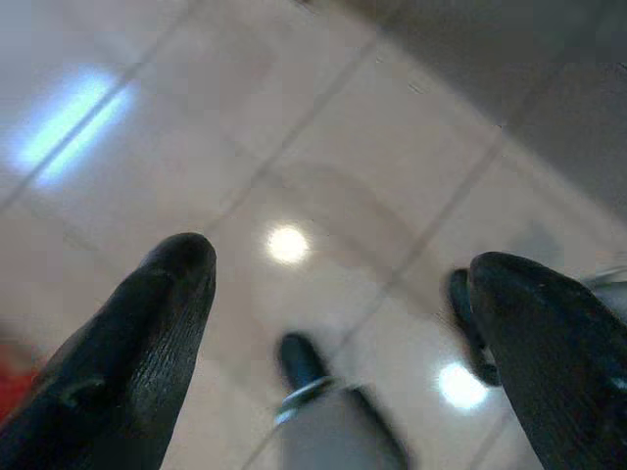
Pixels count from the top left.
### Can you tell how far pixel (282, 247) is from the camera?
About 66.0 cm from the camera.

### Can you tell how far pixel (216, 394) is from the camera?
About 62.6 cm from the camera.

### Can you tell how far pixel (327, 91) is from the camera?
About 69.4 cm from the camera.

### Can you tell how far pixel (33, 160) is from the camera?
About 68.3 cm from the camera.

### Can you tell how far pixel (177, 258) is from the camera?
About 8.2 cm from the camera.

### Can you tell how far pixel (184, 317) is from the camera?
About 7.8 cm from the camera.

